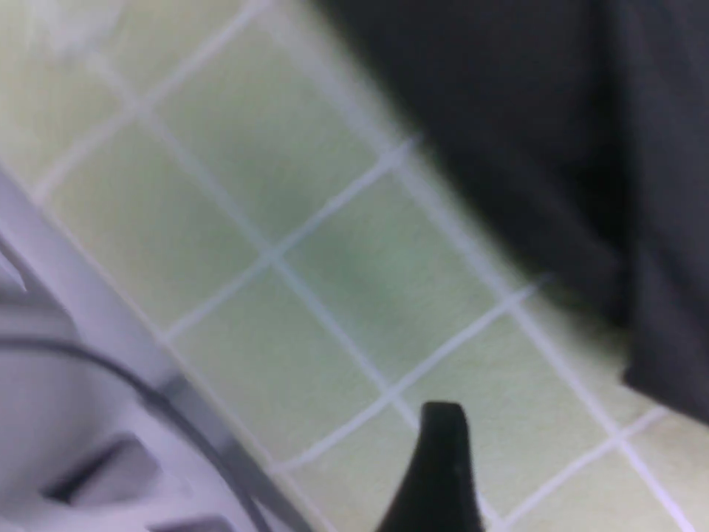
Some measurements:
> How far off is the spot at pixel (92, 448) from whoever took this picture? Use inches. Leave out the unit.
8.3
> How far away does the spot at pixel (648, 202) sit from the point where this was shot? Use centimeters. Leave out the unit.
18.0
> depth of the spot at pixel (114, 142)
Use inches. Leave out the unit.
7.4
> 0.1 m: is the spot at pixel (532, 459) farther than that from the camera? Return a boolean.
True
